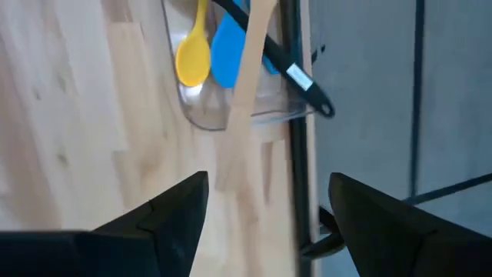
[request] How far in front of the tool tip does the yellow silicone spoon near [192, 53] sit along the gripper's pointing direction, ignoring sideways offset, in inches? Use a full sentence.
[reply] Counting only the direction the gripper points, the yellow silicone spoon near [192, 53] is ahead of the jaw tips by 8.9 in.
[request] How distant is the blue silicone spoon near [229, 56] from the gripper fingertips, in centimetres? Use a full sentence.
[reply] The blue silicone spoon near [229, 56] sits 23.5 cm from the gripper's fingertips.
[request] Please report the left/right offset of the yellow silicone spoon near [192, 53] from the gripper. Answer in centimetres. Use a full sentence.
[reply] Measured sideways from the fingers, the position of the yellow silicone spoon near [192, 53] is 7.6 cm to the left.
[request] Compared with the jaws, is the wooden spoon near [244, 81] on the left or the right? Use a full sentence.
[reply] The side of the gripper that the wooden spoon near [244, 81] is on is the left.
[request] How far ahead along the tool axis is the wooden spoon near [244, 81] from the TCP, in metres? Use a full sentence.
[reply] The axial distance from the jaws to the wooden spoon near [244, 81] is 0.151 m.
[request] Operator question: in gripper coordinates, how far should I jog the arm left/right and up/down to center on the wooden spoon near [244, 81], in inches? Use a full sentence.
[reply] The sideways and vertical offset from the gripper's axis to the wooden spoon near [244, 81] is 0.5 in to the left and 0.9 in up.
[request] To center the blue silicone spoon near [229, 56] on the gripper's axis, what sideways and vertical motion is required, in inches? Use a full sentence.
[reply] The alignment correction needed for the blue silicone spoon near [229, 56] in the end effector's frame is 1.2 in to the left and 1.7 in up.
